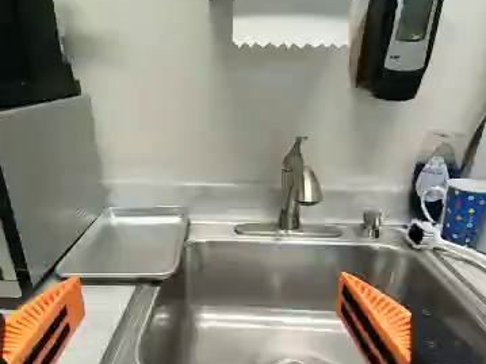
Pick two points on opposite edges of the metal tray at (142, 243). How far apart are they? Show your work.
Actual size ~ 23.5 cm
Edge pixels: (77, 243), (183, 243)
Size in the image = 183 - 77 = 106 px
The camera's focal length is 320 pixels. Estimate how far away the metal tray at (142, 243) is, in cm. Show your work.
Depth = focal length * actual size / size in the image = 320 * 23.5 / 106 = 70.9 cm
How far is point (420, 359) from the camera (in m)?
0.113
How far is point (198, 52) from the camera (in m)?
0.760
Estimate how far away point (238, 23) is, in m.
0.565
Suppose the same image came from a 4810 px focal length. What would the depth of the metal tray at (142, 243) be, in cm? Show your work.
Depth = focal length * actual size / size in the image = 4810 * 23.5 / 106 = 1066.4 cm
